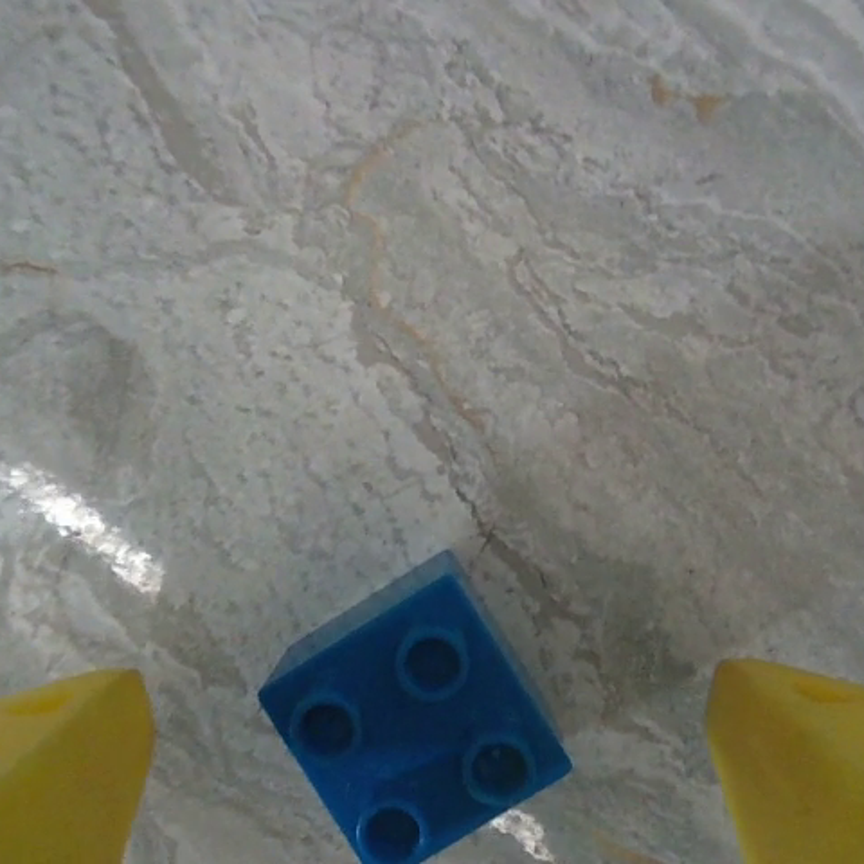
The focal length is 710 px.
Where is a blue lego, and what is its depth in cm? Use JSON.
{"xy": [405, 710], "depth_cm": 8.9}
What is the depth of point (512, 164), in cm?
11.1
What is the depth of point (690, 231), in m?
0.111
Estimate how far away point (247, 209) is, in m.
0.113
